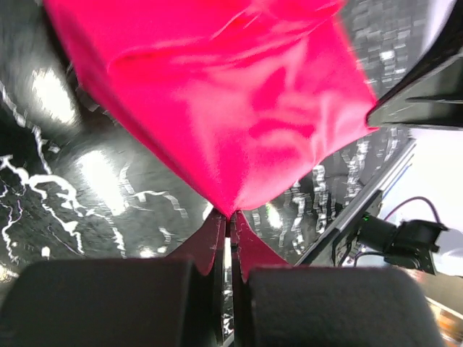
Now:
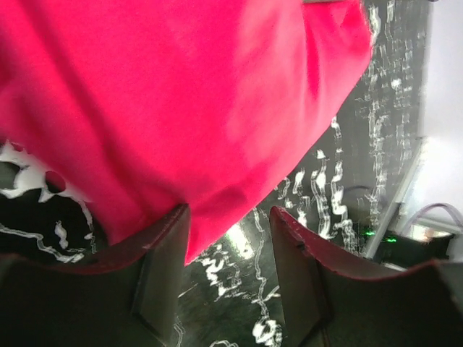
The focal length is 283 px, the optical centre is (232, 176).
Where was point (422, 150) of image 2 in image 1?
[412, 150]
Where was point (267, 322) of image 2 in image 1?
hidden
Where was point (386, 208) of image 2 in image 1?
[366, 187]
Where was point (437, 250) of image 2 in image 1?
[407, 230]
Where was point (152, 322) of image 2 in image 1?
on the gripper
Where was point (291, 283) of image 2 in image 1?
on the gripper
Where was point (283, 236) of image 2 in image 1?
on the gripper
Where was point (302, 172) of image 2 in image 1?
hidden
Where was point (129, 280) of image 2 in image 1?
on the gripper
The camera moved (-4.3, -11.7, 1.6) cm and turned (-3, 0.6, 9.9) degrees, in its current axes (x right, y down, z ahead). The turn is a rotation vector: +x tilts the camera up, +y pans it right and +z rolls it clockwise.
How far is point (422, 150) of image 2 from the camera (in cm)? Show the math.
Match in image 1: (412, 150)
Lens distortion: small
Without the rotation = (412, 150) rotated by (3, -0.6, -9.9) degrees = (401, 105)
Parallax in y = 105 - 150 = -45 px
Pixels from centre = 105 - 176 = -71 px
Depth = (focal length · move down - pixels from centre · move ahead) / parallax = (283 · (-11.7) - (-71) · 1.6) / (-45) = (-3311.1 - (-113.6)) / (-45) = -3197.5 / (-45) = 71.1 cm
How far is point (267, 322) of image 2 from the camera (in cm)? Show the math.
Match in image 1: hidden, so can't triangulate
Depth by eye ≈ 27.2 cm
